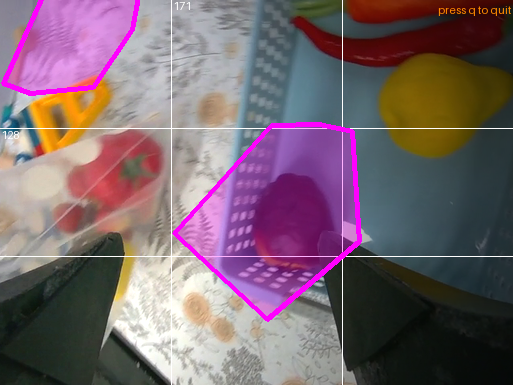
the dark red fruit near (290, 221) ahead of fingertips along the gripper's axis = 86 mm
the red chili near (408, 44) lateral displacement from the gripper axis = right: 149 mm
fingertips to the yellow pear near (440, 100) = 190 mm
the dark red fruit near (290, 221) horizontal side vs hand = right
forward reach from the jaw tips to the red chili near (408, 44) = 186 mm
